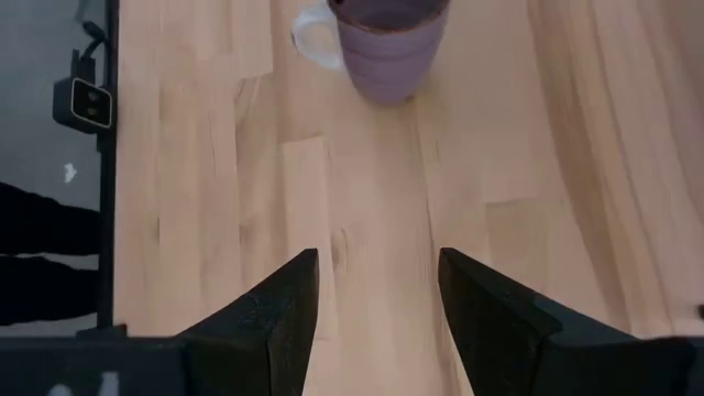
gripper translation to the light purple mug - Right by 0.6in; up by 3.0in; forward by 6.2in
